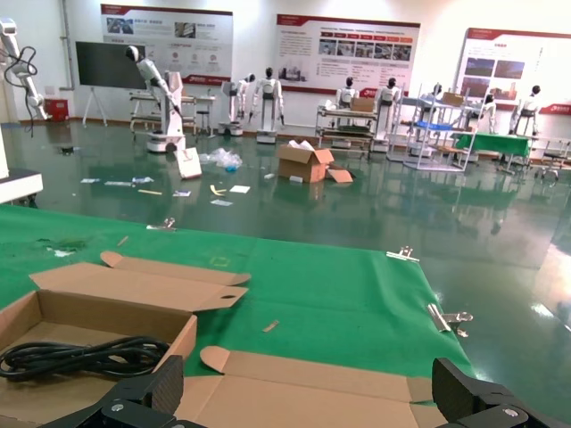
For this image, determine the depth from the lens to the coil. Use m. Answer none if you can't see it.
Depth: 0.41m.
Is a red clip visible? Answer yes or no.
no
